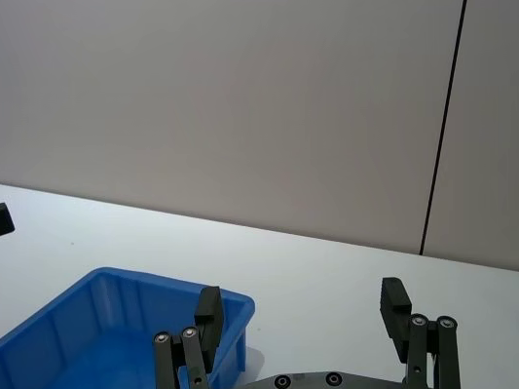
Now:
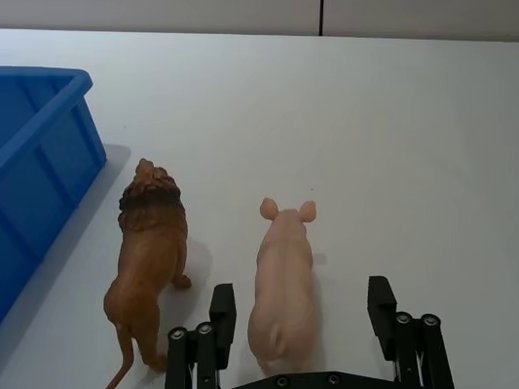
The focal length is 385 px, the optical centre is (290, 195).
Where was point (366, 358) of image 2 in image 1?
out of view
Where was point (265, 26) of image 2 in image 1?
[373, 240]
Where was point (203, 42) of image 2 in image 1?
[321, 249]
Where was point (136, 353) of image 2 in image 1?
out of view
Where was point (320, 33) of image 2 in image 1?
[421, 252]
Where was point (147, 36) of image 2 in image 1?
[275, 237]
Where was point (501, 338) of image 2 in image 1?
out of view
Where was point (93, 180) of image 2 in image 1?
[235, 384]
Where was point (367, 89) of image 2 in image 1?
[469, 321]
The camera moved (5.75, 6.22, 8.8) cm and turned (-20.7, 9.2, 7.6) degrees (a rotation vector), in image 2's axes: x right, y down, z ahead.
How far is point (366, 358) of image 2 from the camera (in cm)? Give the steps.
In image 1: out of view, so can't triangulate
Depth by eye ≈ 20.1 cm
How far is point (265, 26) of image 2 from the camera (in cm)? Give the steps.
In image 1: (373, 240)
Lens distortion: small
With the camera's turn undone = (373, 240) rotated by (20.7, -9.2, -7.6) degrees = (307, 92)
Disparity in y = 92 − 26 = 66 px
Pixels from centre = 92 − 195 = -103 px
Depth = (focal length × move down − pixels from centre × move ahead) / disparity = (385 × 6.22 − (-103) × 8.8) / 66 = (2394.7 − (-906.4)) / 66 = 3301.1 / 66 = 50.0 cm
